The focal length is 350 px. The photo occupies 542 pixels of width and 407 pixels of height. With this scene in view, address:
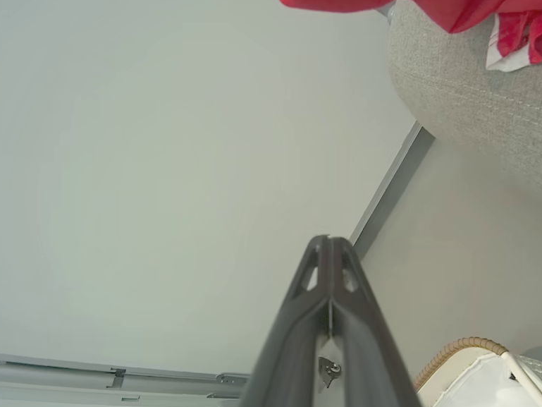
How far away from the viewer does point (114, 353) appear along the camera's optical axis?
0.87 m

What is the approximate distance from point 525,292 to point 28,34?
80.9 cm

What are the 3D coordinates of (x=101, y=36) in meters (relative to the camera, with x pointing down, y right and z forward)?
(-0.251, -0.253, 0.558)

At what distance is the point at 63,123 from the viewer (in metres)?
0.61

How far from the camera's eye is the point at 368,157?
2.284ft

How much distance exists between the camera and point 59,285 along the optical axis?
0.76 metres

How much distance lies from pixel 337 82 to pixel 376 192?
24.8cm

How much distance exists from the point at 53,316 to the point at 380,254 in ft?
2.42

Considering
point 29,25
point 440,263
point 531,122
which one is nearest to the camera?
point 531,122

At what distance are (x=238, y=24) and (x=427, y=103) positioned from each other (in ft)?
1.26

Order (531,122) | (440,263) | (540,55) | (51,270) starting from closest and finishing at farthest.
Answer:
(540,55), (531,122), (440,263), (51,270)

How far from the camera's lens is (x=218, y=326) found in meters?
0.87

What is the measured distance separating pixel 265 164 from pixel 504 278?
0.46 m

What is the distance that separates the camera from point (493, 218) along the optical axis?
52.8 centimetres

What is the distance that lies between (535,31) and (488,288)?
0.46 m

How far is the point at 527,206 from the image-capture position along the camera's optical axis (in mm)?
475

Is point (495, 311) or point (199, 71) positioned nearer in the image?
point (495, 311)

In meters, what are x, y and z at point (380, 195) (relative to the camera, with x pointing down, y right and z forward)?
(-0.019, 0.244, 0.745)

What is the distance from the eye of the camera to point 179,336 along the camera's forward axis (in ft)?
2.87

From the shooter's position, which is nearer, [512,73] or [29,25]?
[512,73]

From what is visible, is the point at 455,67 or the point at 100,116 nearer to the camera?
the point at 455,67

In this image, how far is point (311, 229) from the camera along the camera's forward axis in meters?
0.77

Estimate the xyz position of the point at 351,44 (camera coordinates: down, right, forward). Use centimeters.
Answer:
(-27.5, 13.9, 59.3)
